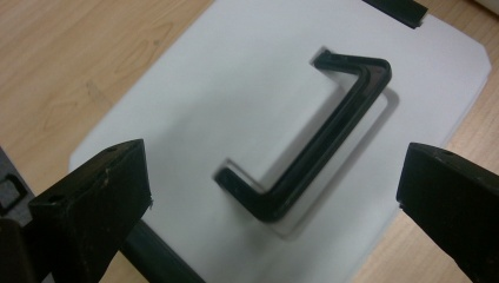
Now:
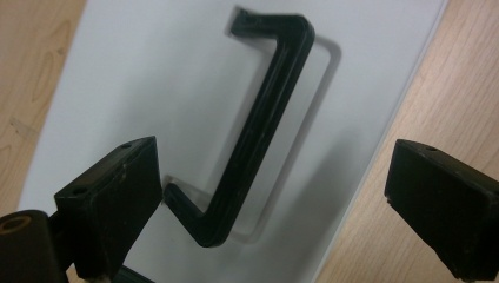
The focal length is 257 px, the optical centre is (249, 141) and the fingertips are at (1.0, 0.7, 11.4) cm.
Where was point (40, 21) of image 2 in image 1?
[149, 17]
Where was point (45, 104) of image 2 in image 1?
[124, 78]
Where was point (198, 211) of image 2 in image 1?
[256, 192]
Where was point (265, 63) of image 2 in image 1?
[336, 93]
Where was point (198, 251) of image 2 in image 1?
[240, 233]
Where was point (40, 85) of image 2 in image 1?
[127, 62]
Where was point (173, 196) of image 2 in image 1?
[230, 178]
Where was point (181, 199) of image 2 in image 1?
[238, 182]
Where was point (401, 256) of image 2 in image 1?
out of view
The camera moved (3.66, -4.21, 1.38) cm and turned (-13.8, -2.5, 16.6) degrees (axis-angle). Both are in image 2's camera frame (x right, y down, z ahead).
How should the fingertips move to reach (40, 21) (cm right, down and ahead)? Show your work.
Match in image 1: (149, 17)
Lens distortion: small
With the camera's turn undone = (149, 17) rotated by (13.8, 2.5, -16.6) degrees = (104, -27)
Parallax in x = 104 - 40 = 64 px
Pixels from centre = 104 - 249 = -145 px
Depth = (focal length * move right - pixels from centre * move ahead) / parallax = (257 * 3.66 - (-145) * 1.38) / 64 = (940.62 - (-200.1)) / 64 = 1140.72 / 64 = 17.8 cm
Right of the camera ≈ -14.7 cm
Down from the camera ≈ -8.4 cm
Offset = (right, down, depth) - fingertips = (-14.7, -8.4, 17.8) - (1.0, 0.7, 11.4) = (-15.7, -9.1, 6.4) cm
Between the fingers? no
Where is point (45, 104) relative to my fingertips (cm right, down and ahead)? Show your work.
Match in image 1: (124, 78)
Lens distortion: small
With the camera's turn undone = (124, 78) rotated by (13.8, 2.5, -16.6) degrees = (106, 51)
Parallax in x = 106 - 45 = 61 px
Pixels from centre = 106 - 249 = -143 px
Depth = (focal length * move right - pixels from centre * move ahead) / parallax = (257 * 3.66 - (-143) * 1.38) / 61 = (940.62 - (-197.34)) / 61 = 1137.96 / 61 = 18.7 cm
Right of the camera ≈ -15.1 cm
Down from the camera ≈ -2.8 cm
Offset = (right, down, depth) - fingertips = (-15.1, -2.8, 18.7) - (1.0, 0.7, 11.4) = (-16.1, -3.5, 7.3) cm
Between the fingers? no
